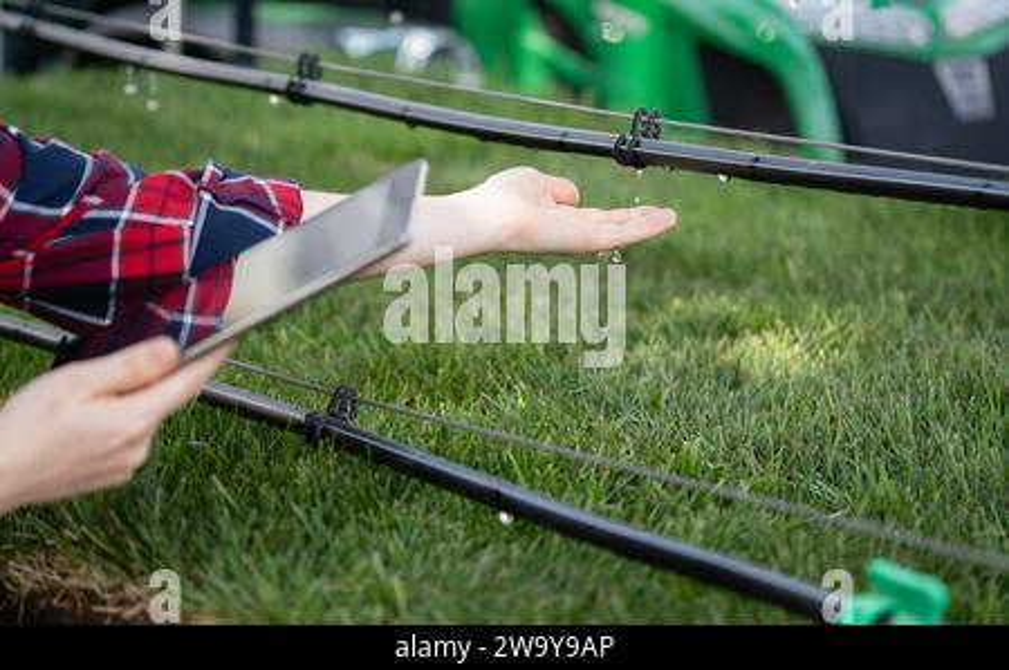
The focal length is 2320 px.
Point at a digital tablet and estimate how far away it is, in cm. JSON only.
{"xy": [317, 254], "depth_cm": 152.3}
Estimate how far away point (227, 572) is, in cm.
160.7
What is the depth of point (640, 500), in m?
1.69
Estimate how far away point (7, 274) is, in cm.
164.1
